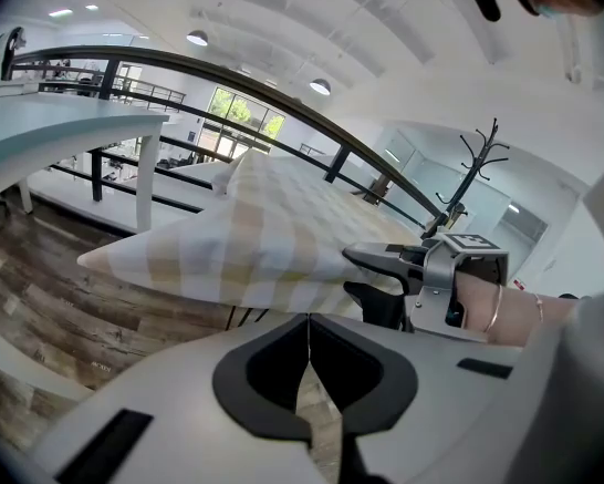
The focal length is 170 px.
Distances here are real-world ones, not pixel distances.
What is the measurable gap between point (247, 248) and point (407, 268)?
161mm

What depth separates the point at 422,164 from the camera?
3.651m

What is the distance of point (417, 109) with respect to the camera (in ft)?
6.699

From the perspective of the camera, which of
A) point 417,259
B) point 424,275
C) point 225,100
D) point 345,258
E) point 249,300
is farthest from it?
point 225,100

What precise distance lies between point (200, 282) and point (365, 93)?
529.0 cm

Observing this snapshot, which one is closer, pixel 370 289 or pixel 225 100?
pixel 370 289

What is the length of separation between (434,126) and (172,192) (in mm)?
3435

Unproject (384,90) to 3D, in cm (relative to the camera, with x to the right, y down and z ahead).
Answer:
(184.7, -343.0, 271.8)

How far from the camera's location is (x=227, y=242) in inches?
5.80

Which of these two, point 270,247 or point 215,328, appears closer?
point 270,247

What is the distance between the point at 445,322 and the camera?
0.302ft

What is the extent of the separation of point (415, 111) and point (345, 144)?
274.8 cm

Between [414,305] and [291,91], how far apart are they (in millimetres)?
6647

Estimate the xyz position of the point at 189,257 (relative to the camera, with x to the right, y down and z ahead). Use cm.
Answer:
(-10.8, 1.6, 14.4)

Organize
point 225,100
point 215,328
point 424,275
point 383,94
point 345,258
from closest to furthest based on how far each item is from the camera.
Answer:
point 424,275 < point 345,258 < point 215,328 < point 383,94 < point 225,100

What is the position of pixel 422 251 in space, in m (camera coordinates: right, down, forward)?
(0.128, 0.012, 0.155)

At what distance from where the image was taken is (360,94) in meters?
3.473

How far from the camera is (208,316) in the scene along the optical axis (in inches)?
28.77

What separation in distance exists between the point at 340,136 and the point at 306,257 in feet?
2.835

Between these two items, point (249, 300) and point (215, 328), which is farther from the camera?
point (215, 328)

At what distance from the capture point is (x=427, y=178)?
351.0cm

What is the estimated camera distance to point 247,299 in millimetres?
175

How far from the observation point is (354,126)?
12.206 feet
